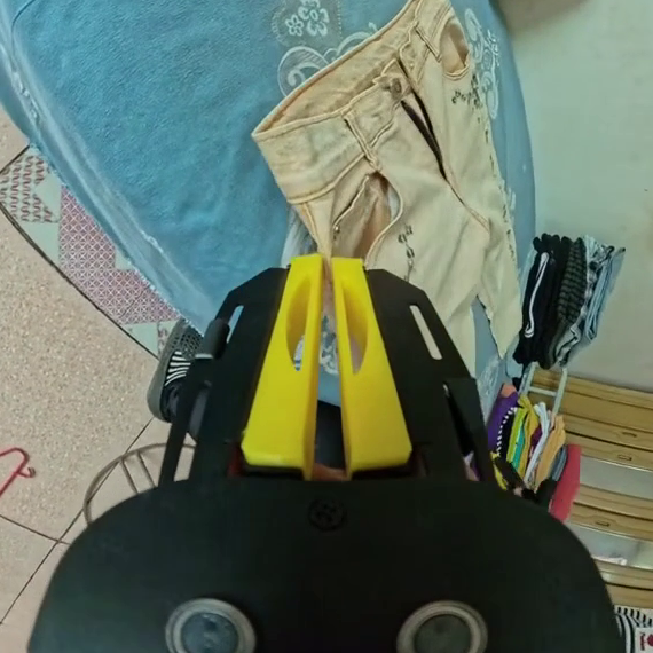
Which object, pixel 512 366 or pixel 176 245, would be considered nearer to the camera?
pixel 176 245

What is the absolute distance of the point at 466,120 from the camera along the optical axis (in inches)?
20.06

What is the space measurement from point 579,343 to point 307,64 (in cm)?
137.7

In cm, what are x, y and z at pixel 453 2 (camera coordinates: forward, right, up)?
(43.5, 28.6, 68.9)

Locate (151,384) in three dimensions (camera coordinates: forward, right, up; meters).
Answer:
(0.914, -0.535, -0.193)

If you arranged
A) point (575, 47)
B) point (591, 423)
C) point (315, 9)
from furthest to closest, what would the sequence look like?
1. point (591, 423)
2. point (575, 47)
3. point (315, 9)

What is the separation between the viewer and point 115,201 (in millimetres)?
218

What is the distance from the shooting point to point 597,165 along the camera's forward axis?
35.69 inches

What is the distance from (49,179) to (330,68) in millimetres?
749

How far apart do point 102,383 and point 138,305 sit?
0.854ft

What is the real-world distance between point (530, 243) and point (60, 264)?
1759 mm

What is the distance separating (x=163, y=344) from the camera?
908 millimetres

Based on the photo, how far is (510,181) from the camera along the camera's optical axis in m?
0.871

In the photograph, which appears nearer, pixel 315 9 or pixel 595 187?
pixel 315 9

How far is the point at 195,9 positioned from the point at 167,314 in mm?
840

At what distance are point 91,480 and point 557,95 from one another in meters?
2.122

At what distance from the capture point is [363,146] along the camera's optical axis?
310mm

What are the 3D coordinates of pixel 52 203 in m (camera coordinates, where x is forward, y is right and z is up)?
(0.581, -0.682, 0.270)

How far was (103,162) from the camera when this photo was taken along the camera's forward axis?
18.7 cm

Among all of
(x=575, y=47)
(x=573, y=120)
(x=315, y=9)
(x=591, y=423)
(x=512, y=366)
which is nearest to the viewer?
(x=315, y=9)

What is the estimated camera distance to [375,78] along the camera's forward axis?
310mm

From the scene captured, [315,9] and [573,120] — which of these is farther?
[573,120]

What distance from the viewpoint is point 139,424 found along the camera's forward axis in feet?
3.052
